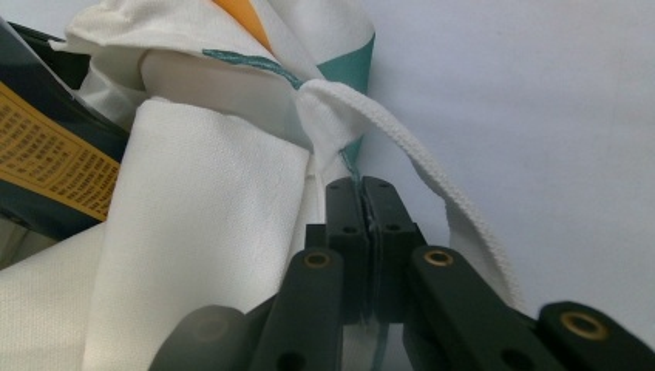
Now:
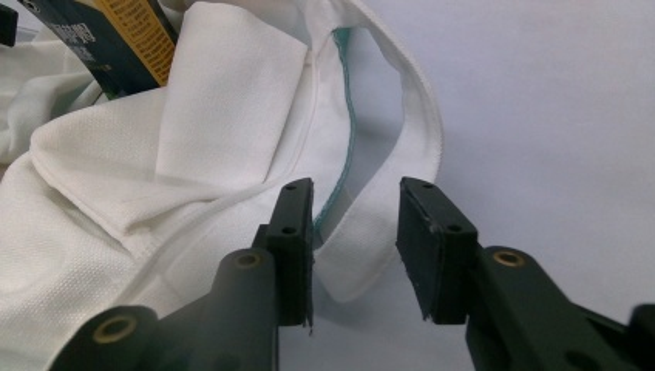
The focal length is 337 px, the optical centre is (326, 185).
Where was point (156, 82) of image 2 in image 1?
[96, 219]
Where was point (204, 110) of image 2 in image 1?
[160, 288]
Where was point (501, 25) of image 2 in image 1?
[577, 59]
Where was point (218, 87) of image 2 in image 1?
[178, 248]
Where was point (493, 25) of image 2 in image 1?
[566, 59]
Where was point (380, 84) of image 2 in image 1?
[413, 164]
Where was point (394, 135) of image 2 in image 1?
hidden
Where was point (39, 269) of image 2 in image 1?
out of view
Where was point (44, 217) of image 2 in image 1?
out of view
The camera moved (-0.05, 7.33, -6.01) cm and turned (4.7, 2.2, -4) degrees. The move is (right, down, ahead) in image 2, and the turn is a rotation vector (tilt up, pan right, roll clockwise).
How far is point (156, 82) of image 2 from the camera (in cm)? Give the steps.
Same point in image 1: (96, 219)
Lens distortion: small
Without the rotation = (96, 219) rotated by (-4.7, -2.2, 4) degrees = (71, 231)
Shift in y = 231 - 82 = 149 px
Pixels from centre = 231 - 185 = 46 px
Depth = (focal length × move down - pixels from centre × move ahead) / shift = (337 × 7.33 - 46 × (-6.01)) / 149 = (2470.21 - (-276.46)) / 149 = 2746.67 / 149 = 18.4 cm
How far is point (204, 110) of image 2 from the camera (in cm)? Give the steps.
Same point in image 1: (160, 288)
Lens distortion: small
Without the rotation = (160, 288) rotated by (-4.7, -2.2, 4) degrees = (130, 309)
Shift in y = 309 - 110 = 199 px
Pixels from centre = 309 - 185 = 124 px
Depth = (focal length × move down - pixels from centre × move ahead) / shift = (337 × 7.33 - 124 × (-6.01)) / 199 = (2470.21 - (-745.24)) / 199 = 3215.45 / 199 = 16.2 cm
